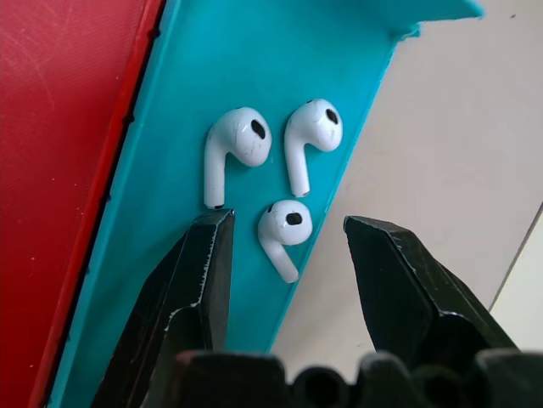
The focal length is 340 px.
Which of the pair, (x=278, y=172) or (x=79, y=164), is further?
(x=278, y=172)

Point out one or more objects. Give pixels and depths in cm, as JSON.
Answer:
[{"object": "red tray", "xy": [58, 128], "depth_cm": 7.8}, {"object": "teal tray", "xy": [160, 170], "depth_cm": 8.8}]

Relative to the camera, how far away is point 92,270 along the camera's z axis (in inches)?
3.34

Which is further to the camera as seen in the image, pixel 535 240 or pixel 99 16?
pixel 535 240

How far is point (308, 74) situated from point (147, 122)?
0.165 feet

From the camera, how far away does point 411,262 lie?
0.070 m

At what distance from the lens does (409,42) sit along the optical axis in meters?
0.116

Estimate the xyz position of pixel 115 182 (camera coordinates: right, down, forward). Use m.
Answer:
(-0.038, -0.005, 0.084)

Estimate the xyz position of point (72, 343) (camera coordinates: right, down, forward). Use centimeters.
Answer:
(-5.0, 3.6, 8.4)

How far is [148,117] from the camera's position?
0.083 m

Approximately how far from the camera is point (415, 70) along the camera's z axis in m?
0.120

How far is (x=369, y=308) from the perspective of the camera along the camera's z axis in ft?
0.297

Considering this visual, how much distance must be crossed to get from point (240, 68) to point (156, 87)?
24 millimetres

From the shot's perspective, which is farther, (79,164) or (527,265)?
(527,265)

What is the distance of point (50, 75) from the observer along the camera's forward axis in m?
0.075

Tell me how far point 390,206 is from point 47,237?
11.5 cm

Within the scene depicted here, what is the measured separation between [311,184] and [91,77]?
0.229 ft

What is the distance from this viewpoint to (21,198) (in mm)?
78
